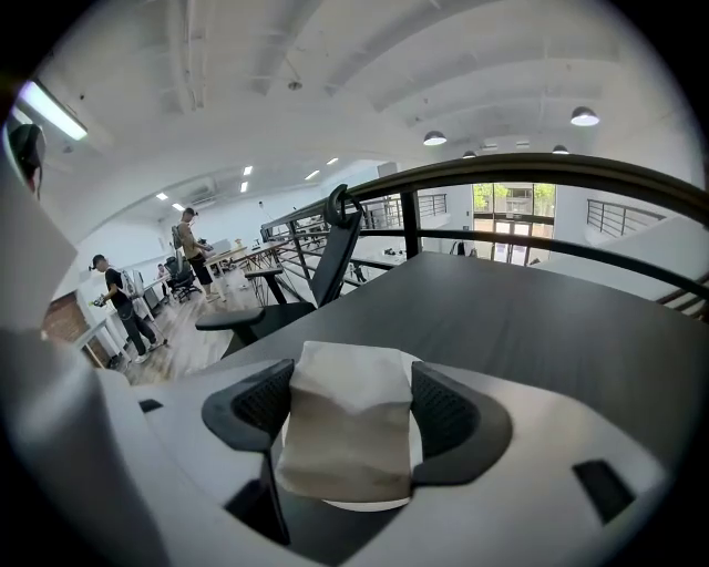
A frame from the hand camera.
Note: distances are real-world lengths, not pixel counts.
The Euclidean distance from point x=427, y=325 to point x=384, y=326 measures 6 centimeters.
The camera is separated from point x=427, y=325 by 23 centimeters.
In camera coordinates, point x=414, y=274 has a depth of 39 centimeters.
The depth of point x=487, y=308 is 23 centimeters.
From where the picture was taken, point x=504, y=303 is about 23 centimeters away.
